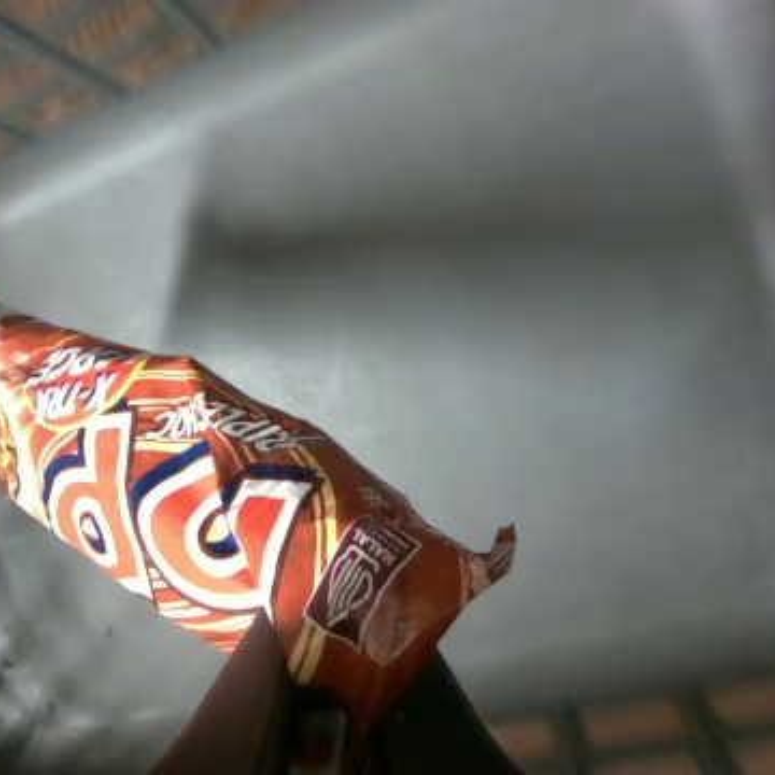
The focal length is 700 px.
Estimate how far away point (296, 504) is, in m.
0.081
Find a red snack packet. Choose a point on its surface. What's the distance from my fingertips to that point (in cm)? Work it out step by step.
Where the fingertips would meet: pixel (316, 635), depth: about 9.5 cm
Red snack packet: pixel (192, 485), depth: about 9.3 cm
Ahead = object depth - fingertip depth = 9.3 - 9.5 = -0.2 cm
Right of the fingertips: about -1.6 cm
Down from the fingertips: about -2.1 cm
Straight-line distance = sqrt(ahead^2 + right^2 + down^2) = sqrt((-0.2)^2 + (-1.6)^2 + (-2.1)^2) = 2.6 cm
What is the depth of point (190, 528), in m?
0.092
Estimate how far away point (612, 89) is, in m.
0.193
